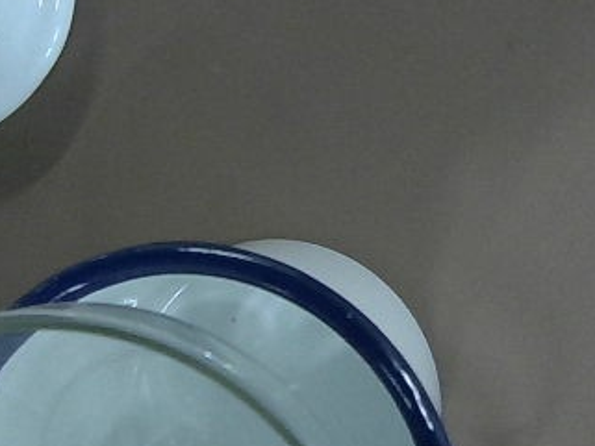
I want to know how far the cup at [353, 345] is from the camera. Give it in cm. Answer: Depth: 18.1 centimetres.
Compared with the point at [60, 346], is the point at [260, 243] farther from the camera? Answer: Yes.
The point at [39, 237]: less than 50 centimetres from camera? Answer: Yes.
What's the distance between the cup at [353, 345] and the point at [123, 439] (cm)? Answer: roughly 5.7 centimetres
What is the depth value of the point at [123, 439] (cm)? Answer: I'd estimate 19.6 centimetres.
